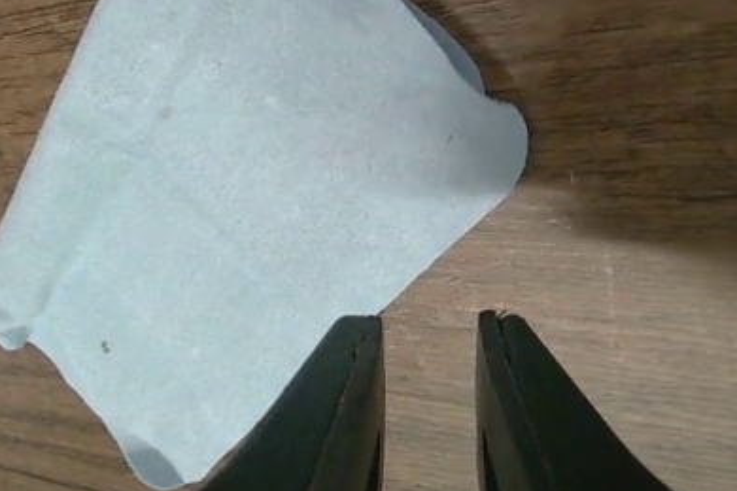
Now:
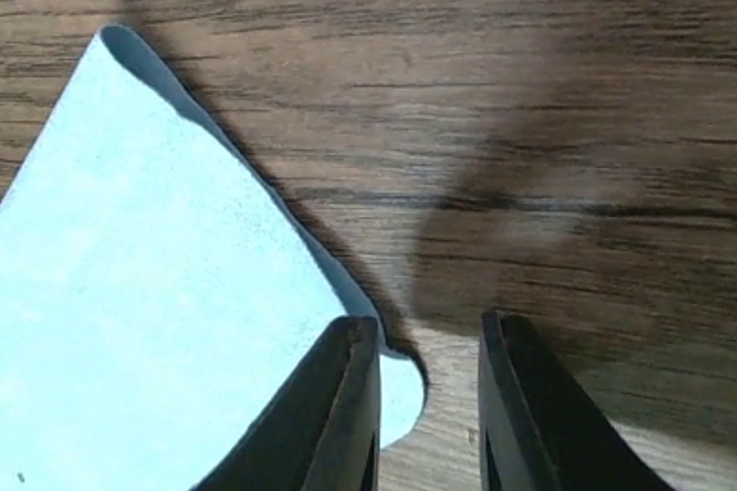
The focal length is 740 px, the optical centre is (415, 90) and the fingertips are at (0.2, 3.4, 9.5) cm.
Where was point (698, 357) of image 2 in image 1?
out of view
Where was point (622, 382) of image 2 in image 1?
[730, 79]
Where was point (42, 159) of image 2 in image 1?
out of view
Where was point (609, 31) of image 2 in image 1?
out of view
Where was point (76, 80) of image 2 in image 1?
out of view
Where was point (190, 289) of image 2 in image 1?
[280, 88]
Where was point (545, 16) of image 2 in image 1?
out of view
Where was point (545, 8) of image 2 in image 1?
out of view
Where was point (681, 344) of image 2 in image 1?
out of view
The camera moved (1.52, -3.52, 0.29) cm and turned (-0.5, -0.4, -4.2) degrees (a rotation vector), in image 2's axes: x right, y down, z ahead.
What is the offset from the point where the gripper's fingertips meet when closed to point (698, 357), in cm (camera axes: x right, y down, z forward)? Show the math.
In image 1: out of view, so can't triangulate
Depth ≈ 8.5 cm
Right of the camera = (x - centre x) · depth / focal length = (698 - 415) · 8.5 / 740 = 3.3 cm
Down from the camera = (y - centre y) · depth / focal length = (357 - 90) · 8.5 / 740 = 3.1 cm
Offset = (right, down, depth) - fingertips = (3.3, 3.1, 8.5) - (0.2, 3.4, 9.5) = (3.1, -0.3, -1.0) cm
If I closed now, would that point be between the fingertips? maybe
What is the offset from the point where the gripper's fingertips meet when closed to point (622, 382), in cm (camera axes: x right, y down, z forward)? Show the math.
In image 1: (730, 79)
Lens distortion: small
With the camera's turn undone = (730, 79) rotated by (0.5, 0.4, 4.2) degrees = (736, 96)
Shift in y = 96 - 382 = -286 px
Pixels from centre = 96 - 90 = 6 px
Depth = (focal length · move down - pixels from centre · move ahead) / shift = (740 · (-3.52) - 6 · 0.29) / (-286) = (-2604.8 - 1.74) / (-286) = -2606.54 / (-286) = 9.1 cm
Right of the camera = (x - centre x) · depth / focal length = (622 - 415) · 9.1 / 740 = 2.5 cm
Down from the camera = (y - centre y) · depth / focal length = (382 - 90) · 9.1 / 740 = 3.6 cm
Offset = (right, down, depth) - fingertips = (2.5, 3.6, 9.1) - (0.2, 3.4, 9.5) = (2.3, 0.2, -0.4) cm
If I closed now, would that point be between the fingertips? maybe
